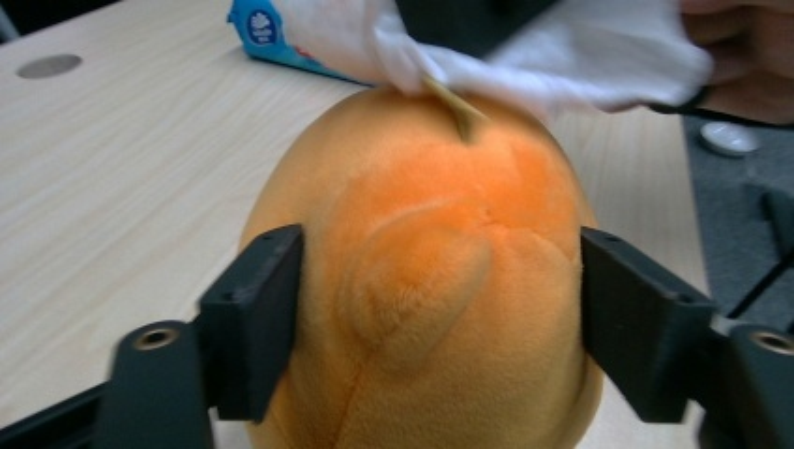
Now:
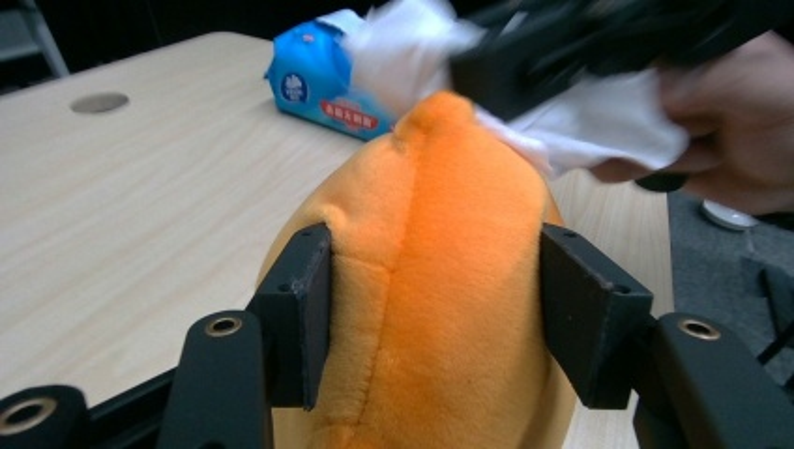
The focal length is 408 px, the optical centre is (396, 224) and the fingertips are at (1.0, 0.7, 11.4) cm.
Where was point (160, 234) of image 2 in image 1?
[128, 197]
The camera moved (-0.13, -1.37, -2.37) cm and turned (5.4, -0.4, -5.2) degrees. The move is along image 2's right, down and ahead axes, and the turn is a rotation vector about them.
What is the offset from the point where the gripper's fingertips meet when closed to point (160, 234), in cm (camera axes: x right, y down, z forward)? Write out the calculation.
In image 1: (128, 197)
Lens distortion: small
Corrected for the turn = (128, 197) rotated by (-5.4, 0.4, 5.2) degrees = (135, 212)
Parallax in x = 135 - 160 = -25 px
Pixels from centre = 135 - 396 = -261 px
Depth = (focal length · move right - pixels from centre · move ahead) / parallax = (408 · (-0.13) - (-261) · (-2.37)) / (-25) = (-53.04 - 618.57) / (-25) = -671.61 / (-25) = 26.9 cm
Right of the camera ≈ -15.8 cm
Down from the camera ≈ 0.7 cm
Offset = (right, down, depth) - fingertips = (-15.8, 0.7, 26.9) - (1.0, 0.7, 11.4) = (-16.8, 0.0, 15.5) cm
Would closing now pinch that exact spot? no
